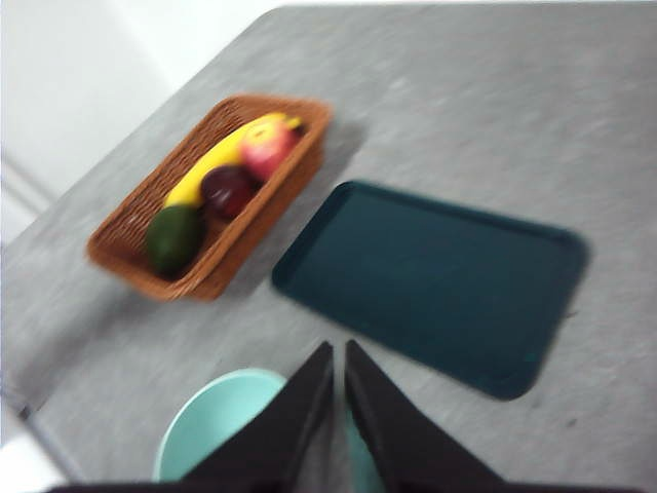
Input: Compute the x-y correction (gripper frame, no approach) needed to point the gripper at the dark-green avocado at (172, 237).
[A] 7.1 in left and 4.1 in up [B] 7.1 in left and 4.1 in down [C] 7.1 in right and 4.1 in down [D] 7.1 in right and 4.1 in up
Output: [B] 7.1 in left and 4.1 in down
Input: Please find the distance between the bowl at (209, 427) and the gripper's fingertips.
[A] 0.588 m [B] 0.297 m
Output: [B] 0.297 m
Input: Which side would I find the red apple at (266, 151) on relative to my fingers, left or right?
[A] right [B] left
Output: [B] left
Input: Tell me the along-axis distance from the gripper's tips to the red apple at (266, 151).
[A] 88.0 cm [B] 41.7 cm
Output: [B] 41.7 cm
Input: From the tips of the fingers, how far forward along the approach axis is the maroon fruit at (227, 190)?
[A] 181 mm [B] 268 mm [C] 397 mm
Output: [C] 397 mm
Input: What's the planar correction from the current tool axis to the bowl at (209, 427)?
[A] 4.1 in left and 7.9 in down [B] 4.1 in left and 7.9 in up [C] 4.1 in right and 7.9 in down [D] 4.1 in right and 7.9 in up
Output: [A] 4.1 in left and 7.9 in down
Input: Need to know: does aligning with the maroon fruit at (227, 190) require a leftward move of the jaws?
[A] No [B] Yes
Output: [B] Yes
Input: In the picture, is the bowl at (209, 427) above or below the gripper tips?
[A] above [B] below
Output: [B] below
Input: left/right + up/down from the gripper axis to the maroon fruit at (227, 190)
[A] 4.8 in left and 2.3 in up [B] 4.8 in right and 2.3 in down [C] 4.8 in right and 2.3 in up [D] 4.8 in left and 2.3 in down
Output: [D] 4.8 in left and 2.3 in down
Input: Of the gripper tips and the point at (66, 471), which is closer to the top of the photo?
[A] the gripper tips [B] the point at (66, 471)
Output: [A] the gripper tips
